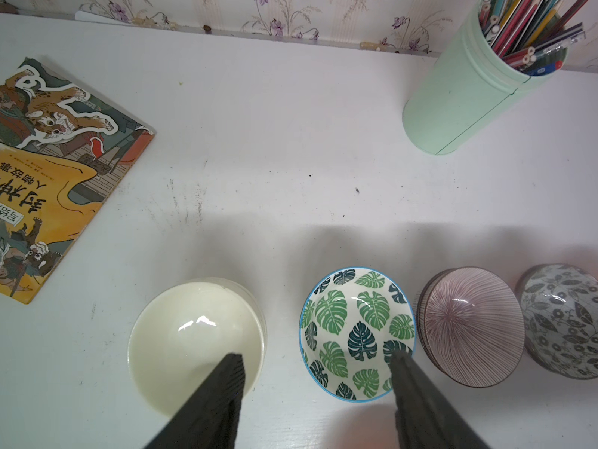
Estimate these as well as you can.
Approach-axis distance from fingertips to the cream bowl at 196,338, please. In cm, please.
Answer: 11.8
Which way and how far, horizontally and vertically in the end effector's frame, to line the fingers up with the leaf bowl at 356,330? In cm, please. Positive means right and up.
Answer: 4.5, -15.4
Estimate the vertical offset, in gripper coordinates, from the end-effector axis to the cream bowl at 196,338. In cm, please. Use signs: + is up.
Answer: -12.9
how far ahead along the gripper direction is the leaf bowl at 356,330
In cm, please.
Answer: 14.9
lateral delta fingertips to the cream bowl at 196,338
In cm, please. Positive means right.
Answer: -12.5
